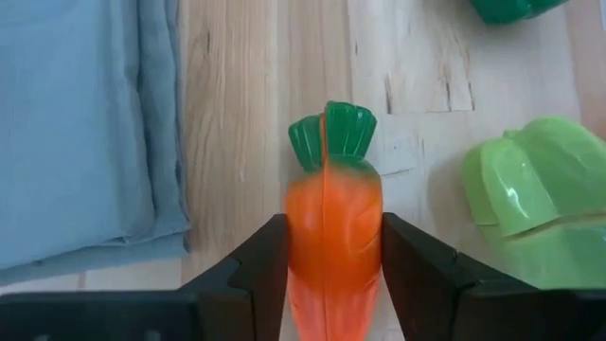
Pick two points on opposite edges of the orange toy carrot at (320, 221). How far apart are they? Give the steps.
Physical size ≈ 2.9 cm
Edges: (289, 221), (380, 221)
Size in pixels = 380 − 289 = 91 px
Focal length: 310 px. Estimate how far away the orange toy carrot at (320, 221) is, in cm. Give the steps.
Depth = focal length × physical size ÷ size in pixels = 310 × 2.9 ÷ 91 = 9.9 cm
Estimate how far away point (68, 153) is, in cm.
10.9
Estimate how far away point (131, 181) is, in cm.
10.7
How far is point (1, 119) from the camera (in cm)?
12.0
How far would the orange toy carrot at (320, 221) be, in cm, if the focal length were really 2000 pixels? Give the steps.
Depth = focal length × physical size ÷ size in pixels = 2000 × 2.9 ÷ 91 = 63.7 cm
